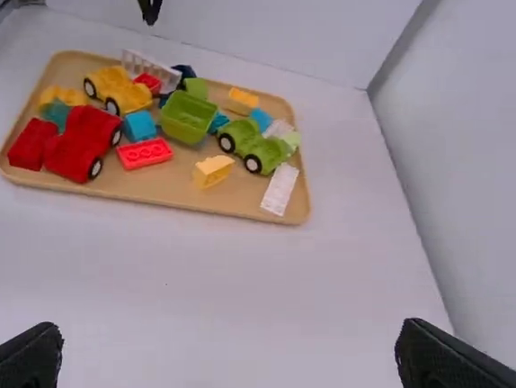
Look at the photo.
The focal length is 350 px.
<question>Hey, is the blue block at (139, 125) more than 59 cm away from the gripper's fingertips if you measure in a straight line?</question>
<answer>no</answer>
<question>Going by the photo, to move the green car at (241, 139) to where the blue block at (139, 125) is, would you go right or left?</question>
<answer>left</answer>
<question>Which way do you shift the gripper sideways to narrow the gap between it and the tray at (165, 184)?</question>
<answer>left</answer>
<question>Toward the black wheel at (253, 164): must the tray at (165, 184) shift left or right in the frame?</question>
<answer>right</answer>
<question>Is 30 cm forward too short, in the sense that the gripper's fingertips would stop short of the green car at (241, 139)?</question>
<answer>yes</answer>
<question>To bring the tray at (165, 184) over to the blue block at (139, 125), does the robot need to move it down or up in the image?</question>
<answer>up</answer>
